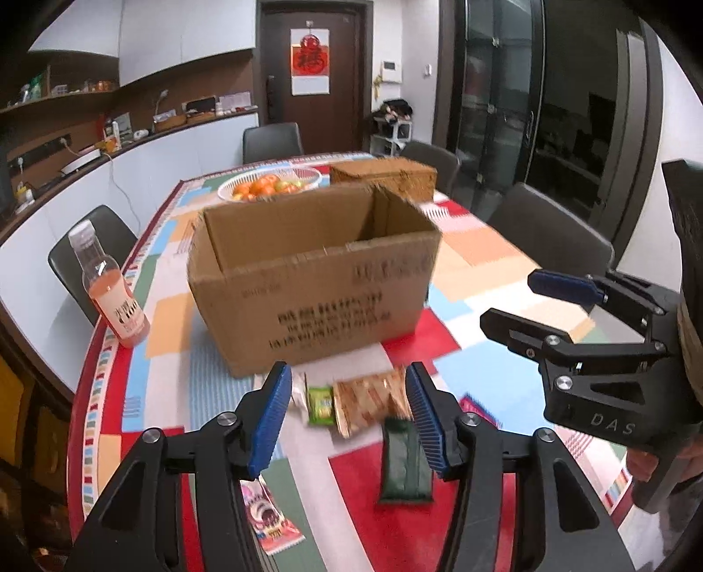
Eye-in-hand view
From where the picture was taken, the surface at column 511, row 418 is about 24.7cm away.
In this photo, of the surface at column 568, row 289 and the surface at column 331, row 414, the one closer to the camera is the surface at column 568, row 289.
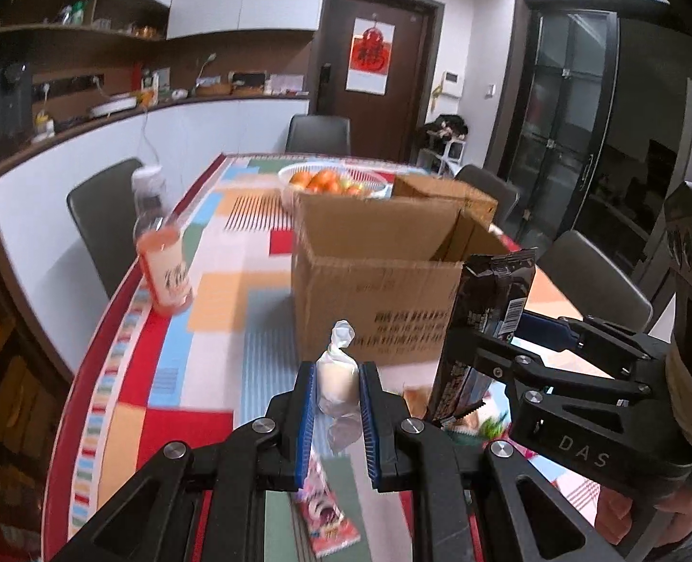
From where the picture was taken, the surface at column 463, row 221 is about 38.2cm away.
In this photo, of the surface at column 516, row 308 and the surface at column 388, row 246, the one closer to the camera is the surface at column 516, row 308.
